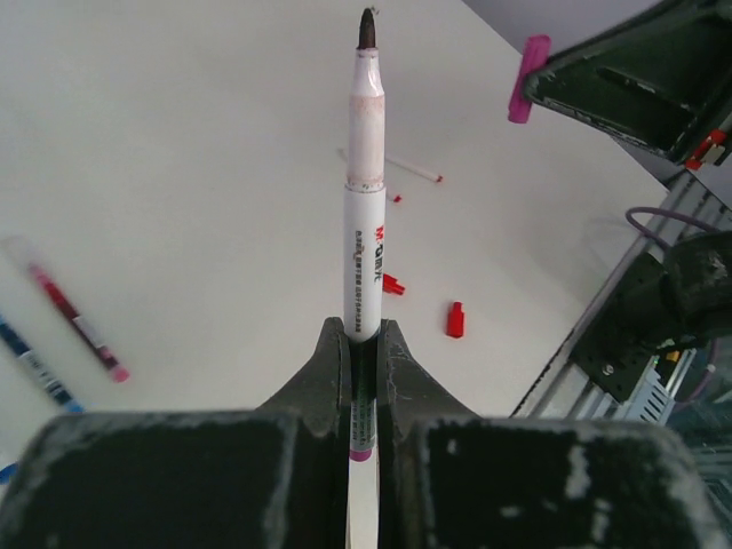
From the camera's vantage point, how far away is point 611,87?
0.21 metres

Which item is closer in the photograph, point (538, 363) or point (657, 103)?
point (657, 103)

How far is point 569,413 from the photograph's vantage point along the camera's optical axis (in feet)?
1.41

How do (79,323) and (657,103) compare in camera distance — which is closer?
(657,103)

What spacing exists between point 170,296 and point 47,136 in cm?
18.7

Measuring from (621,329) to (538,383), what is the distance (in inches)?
4.94

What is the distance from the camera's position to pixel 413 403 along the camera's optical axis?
3.23 inches

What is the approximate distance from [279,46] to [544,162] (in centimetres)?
35.9

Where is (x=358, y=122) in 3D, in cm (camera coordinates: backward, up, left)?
(-9.4, 3.2, 0.2)

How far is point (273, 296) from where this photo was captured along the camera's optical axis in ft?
1.28

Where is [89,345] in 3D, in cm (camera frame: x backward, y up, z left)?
(-32.7, -5.2, 20.7)

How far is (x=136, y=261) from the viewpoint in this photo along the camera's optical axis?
14.45 inches

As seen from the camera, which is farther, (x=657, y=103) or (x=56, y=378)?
(x=56, y=378)

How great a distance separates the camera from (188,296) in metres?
0.37

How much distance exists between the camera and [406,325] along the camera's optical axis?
41.7 cm

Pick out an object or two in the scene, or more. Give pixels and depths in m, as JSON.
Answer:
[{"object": "pen", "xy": [364, 195], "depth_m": 0.101}]

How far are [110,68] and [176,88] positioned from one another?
2.52 inches

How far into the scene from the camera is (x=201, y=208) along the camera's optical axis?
1.327 feet
